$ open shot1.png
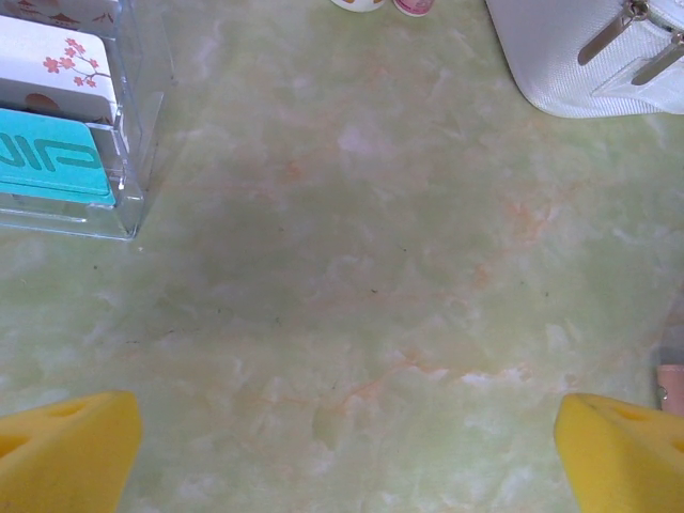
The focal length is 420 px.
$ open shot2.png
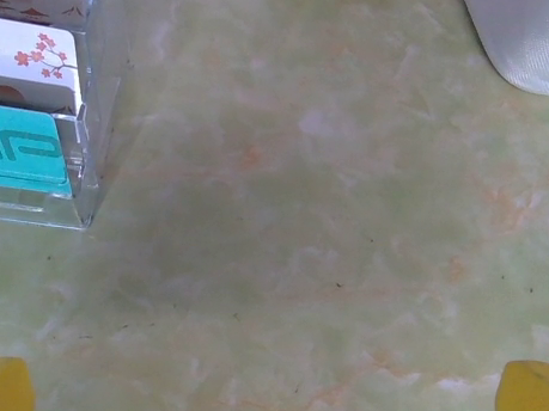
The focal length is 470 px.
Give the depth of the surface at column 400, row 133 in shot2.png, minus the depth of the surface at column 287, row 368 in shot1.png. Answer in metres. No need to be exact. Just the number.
0.06
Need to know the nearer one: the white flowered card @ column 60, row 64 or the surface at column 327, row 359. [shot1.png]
white flowered card @ column 60, row 64
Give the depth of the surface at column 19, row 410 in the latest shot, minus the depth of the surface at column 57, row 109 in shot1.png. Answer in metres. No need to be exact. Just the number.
-0.08
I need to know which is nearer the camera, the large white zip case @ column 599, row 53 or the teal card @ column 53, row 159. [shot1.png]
teal card
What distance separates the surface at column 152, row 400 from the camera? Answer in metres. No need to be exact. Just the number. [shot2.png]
0.20
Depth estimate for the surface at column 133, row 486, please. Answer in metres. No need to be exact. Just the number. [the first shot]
0.18
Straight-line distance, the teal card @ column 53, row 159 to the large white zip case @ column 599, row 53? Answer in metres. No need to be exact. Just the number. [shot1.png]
0.28
